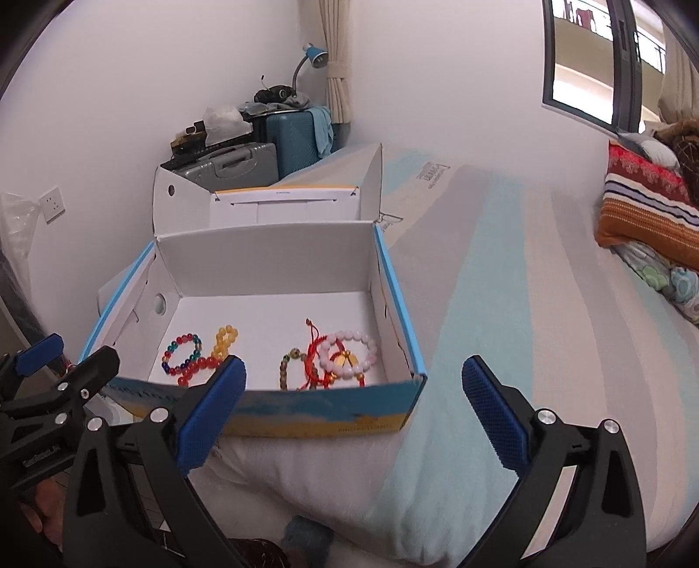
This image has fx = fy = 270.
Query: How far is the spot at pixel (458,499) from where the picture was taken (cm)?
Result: 18.7
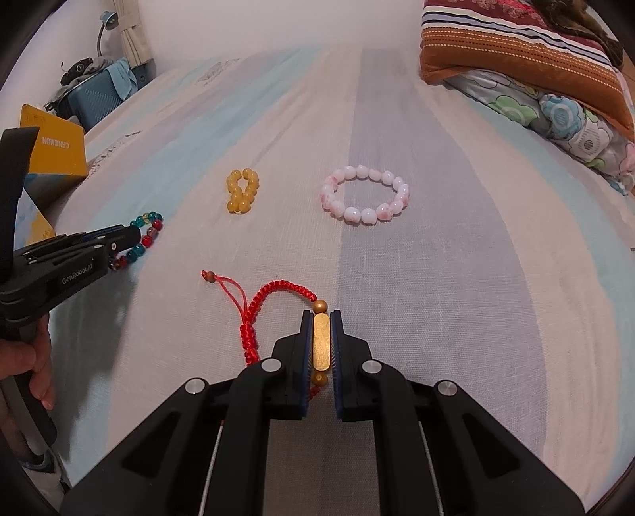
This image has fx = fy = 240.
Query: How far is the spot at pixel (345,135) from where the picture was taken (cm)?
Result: 26.7
